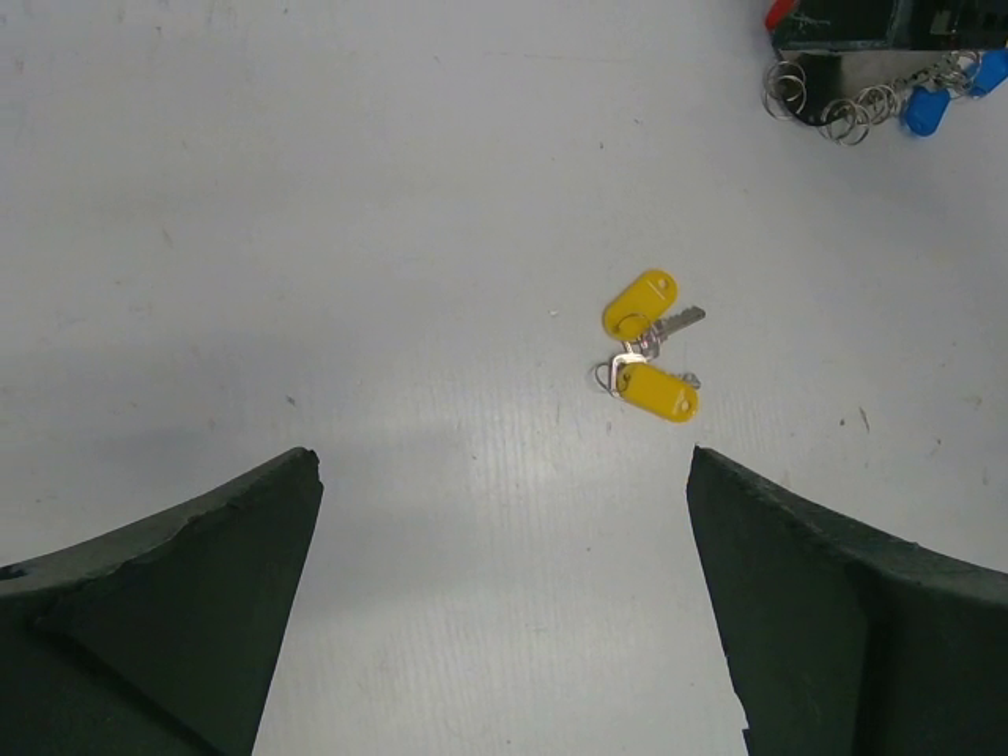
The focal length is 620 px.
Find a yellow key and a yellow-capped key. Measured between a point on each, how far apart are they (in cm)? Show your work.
Yellow key: pixel (659, 392), depth ~ 32.4 cm
Yellow-capped key: pixel (641, 303), depth ~ 32.8 cm
Difference across the image ~ 4.8 cm
Depth difference = 32.8 - 32.4 = 0.4 cm
Distance = sqrt(difference across the image**2 + depth difference**2) = sqrt(4.8**2 + 0.4**2) = 4.8 cm
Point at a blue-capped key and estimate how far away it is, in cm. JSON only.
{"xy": [925, 109], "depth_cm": 38.7}
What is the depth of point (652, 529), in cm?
32.3
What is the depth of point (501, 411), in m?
0.307
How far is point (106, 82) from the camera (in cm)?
27.3
